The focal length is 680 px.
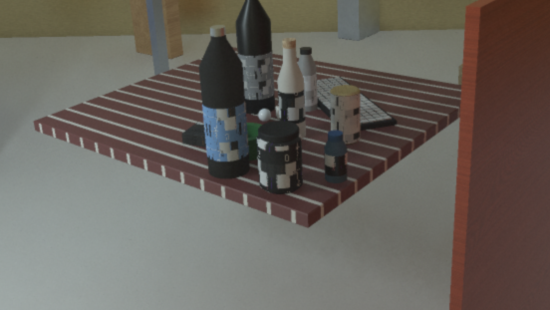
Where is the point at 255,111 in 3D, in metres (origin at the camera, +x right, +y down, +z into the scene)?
(-0.050, -0.112, 1.739)

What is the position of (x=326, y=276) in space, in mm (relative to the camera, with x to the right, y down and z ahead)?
(160, 380, 2177)

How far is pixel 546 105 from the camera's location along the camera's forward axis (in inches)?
48.73

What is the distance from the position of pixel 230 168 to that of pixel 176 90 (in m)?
0.62

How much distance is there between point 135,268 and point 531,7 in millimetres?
1586

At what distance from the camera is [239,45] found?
1686 mm

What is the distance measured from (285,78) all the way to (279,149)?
280mm

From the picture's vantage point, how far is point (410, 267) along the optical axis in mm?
2205

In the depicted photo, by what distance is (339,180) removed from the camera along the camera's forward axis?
1.37m

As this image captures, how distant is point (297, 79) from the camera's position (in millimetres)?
1527

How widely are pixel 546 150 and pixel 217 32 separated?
0.65 metres

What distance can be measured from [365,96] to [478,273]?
28.91 inches

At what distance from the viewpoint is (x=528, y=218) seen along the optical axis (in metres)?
1.30

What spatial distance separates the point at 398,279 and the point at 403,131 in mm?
708

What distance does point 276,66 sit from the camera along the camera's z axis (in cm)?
211.0

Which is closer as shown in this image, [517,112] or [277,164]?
[517,112]

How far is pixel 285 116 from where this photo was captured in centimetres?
156.1

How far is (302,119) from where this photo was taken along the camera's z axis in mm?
1570

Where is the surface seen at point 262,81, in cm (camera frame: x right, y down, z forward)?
(-3.1, -18.5, 170.9)
